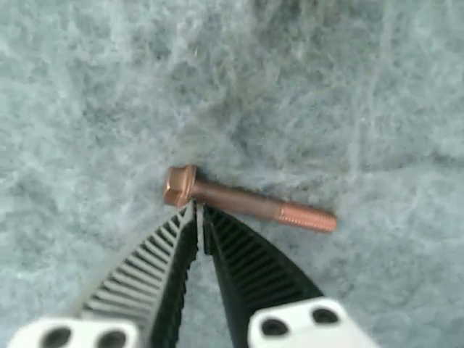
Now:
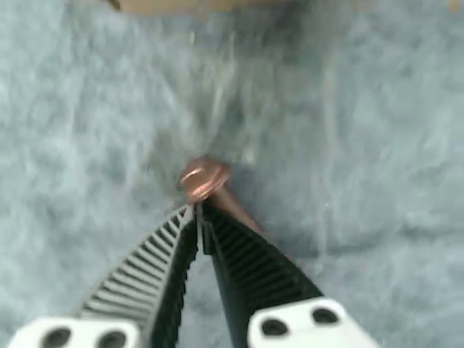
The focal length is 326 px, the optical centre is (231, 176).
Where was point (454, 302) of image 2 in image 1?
out of view
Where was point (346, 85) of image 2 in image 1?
out of view
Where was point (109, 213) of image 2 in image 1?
[155, 84]
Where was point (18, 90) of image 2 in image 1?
out of view
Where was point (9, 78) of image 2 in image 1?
out of view
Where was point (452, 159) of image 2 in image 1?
out of view
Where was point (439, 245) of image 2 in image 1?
out of view
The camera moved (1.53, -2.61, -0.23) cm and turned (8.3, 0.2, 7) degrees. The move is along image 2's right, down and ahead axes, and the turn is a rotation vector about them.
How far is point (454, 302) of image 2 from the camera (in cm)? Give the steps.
Same point in image 1: out of view, so can't triangulate
Depth ≈ 14.1 cm
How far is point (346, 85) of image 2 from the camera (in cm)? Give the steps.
Same point in image 1: out of view, so can't triangulate
Depth ≈ 12.1 cm
